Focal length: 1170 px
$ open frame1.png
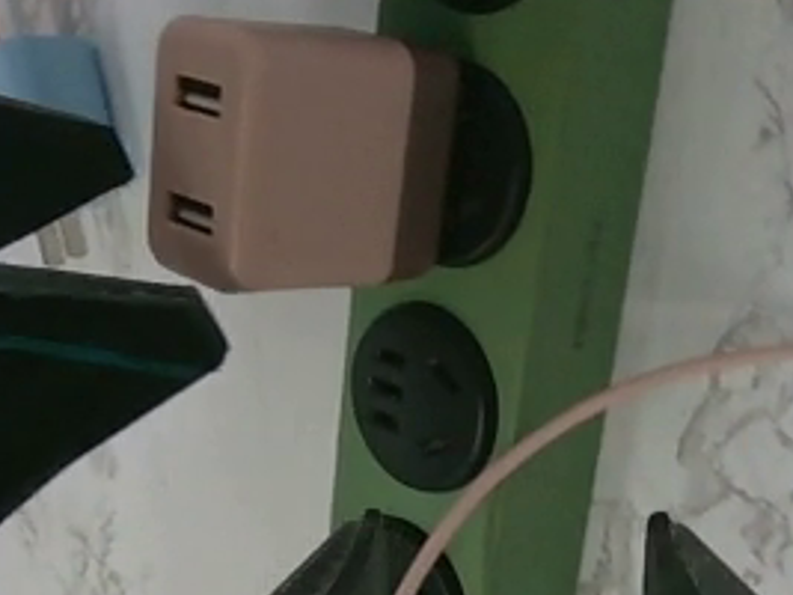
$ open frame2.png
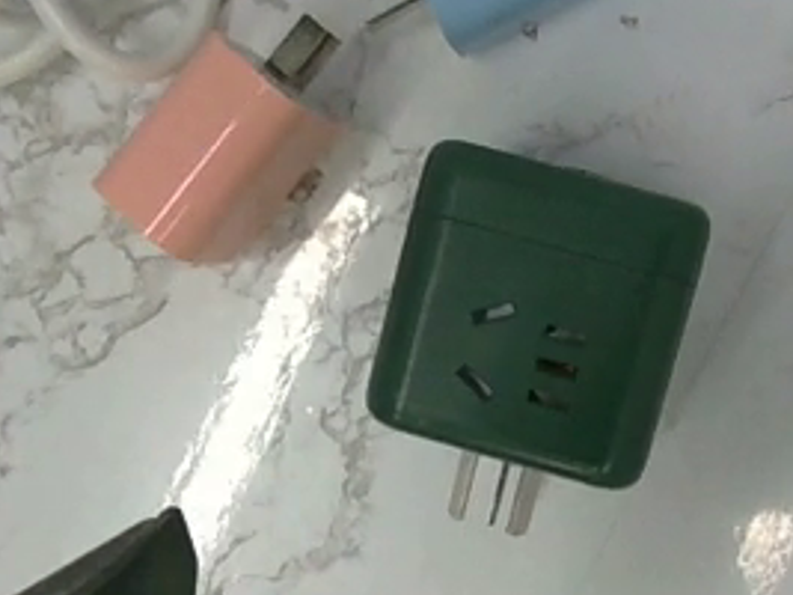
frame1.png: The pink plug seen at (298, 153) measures 48 mm across.
